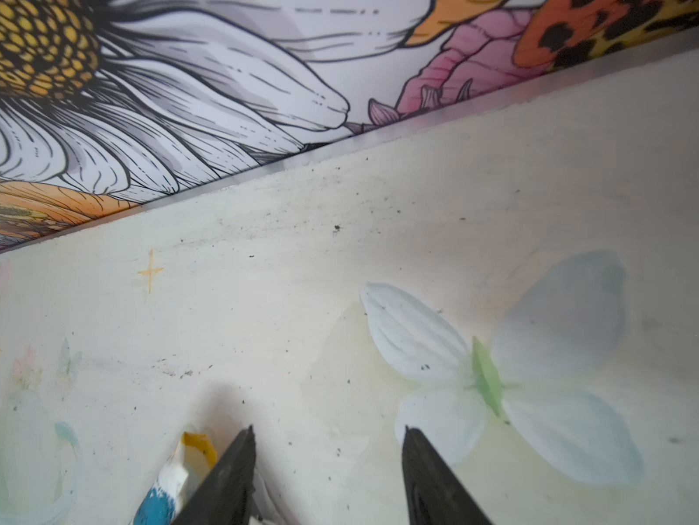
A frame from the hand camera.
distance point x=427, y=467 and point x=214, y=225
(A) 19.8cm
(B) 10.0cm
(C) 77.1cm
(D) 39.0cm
A
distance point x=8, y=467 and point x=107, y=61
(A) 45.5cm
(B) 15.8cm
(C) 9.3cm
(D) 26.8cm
A
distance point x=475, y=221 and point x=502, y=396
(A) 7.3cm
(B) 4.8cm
A
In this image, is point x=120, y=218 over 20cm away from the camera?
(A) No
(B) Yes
B
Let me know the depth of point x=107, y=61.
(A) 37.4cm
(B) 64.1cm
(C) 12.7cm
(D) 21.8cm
C
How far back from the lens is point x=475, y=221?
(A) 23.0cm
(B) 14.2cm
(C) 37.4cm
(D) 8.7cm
B
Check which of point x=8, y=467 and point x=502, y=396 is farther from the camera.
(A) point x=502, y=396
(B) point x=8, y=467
B
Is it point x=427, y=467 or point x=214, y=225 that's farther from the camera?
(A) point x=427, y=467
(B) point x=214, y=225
B
